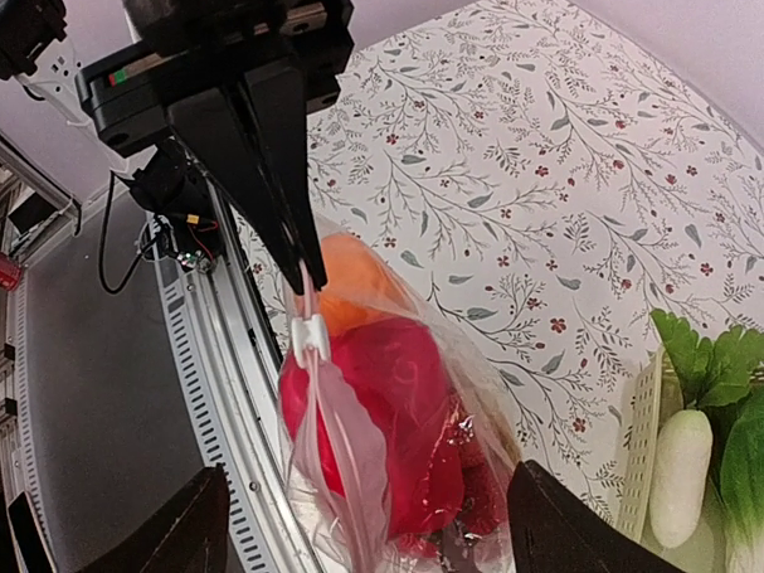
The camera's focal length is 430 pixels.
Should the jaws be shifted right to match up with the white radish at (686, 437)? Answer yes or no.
yes
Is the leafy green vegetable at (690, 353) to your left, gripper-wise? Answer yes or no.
no
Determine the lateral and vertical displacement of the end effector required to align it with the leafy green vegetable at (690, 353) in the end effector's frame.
Move the gripper 10.5 in to the right and 3.6 in down.
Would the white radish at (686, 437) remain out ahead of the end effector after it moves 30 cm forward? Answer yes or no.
no
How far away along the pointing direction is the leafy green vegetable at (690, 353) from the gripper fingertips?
6.2 in more.
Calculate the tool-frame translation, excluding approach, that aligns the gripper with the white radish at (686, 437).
The in-plane displacement from the gripper axis to the white radish at (686, 437) amounts to 10.6 in to the right and 6.1 in down.
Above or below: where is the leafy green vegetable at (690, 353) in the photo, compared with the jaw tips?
In the photo, the leafy green vegetable at (690, 353) is above the jaw tips.
